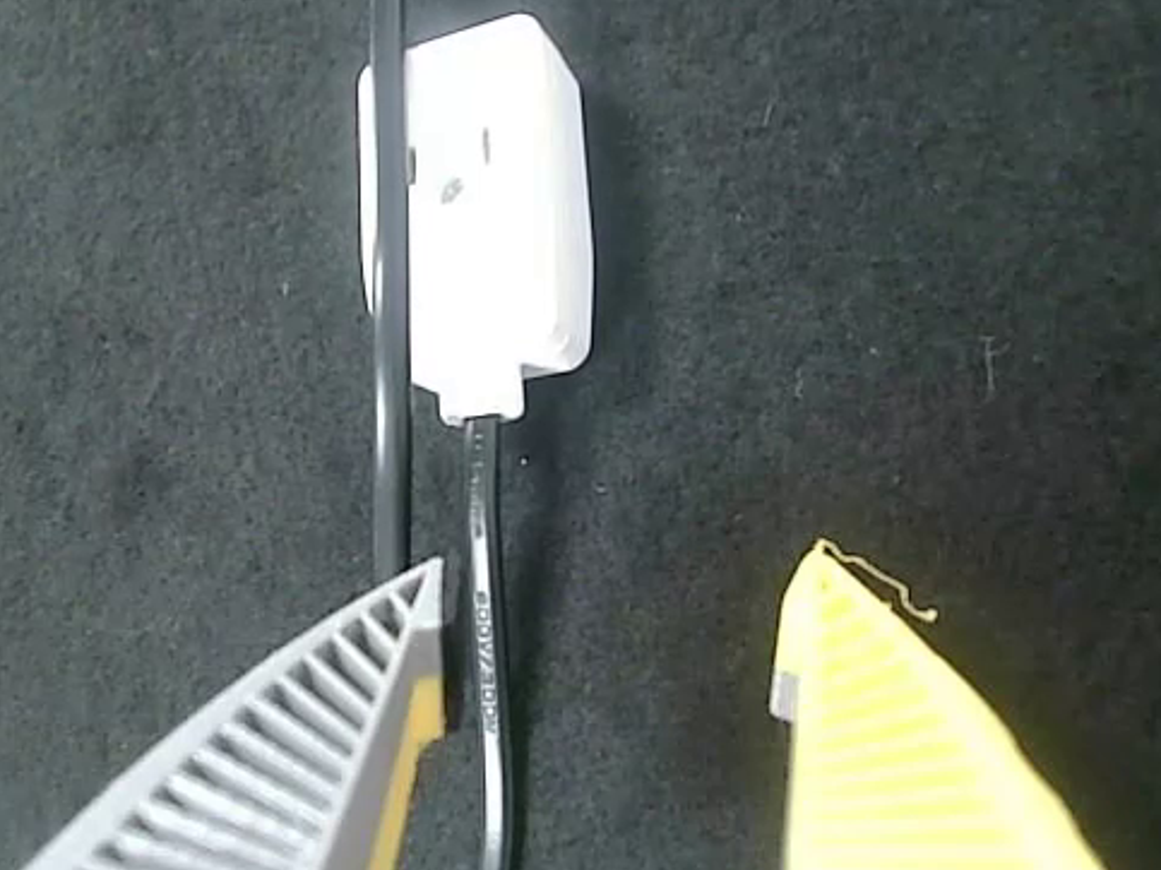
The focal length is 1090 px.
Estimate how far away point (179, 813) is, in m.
0.087
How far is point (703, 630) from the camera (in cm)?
14.8
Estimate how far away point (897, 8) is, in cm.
15.5
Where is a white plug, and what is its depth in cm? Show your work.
Pixel: (493, 99)
Endpoints: (497, 23), (504, 417)
Span in the image = sqrt((504 - 497)**2 + (417 - 23)**2) = 394 px
Actual span ~ 5.6 cm
Distance = focal length * actual span / span in the image = 1090 * 5.6 / 394 = 15.5 cm
